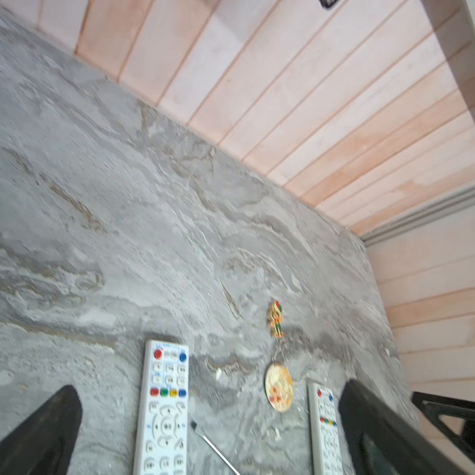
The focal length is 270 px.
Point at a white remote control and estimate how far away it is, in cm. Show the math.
Location: (162, 414)
Opposite edges: (140, 407), (187, 411)
Span in pixels = √((187 - 140)² + (411 - 407)²) = 47 px
True span ≈ 4.8 cm
Depth = focal length · true span / span in pixels = 270 · 4.8 / 47 = 27.6 cm
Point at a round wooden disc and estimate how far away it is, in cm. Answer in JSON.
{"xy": [278, 383], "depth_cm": 37.7}
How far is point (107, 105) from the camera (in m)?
0.377
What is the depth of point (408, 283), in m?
0.779
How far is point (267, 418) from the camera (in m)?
0.352
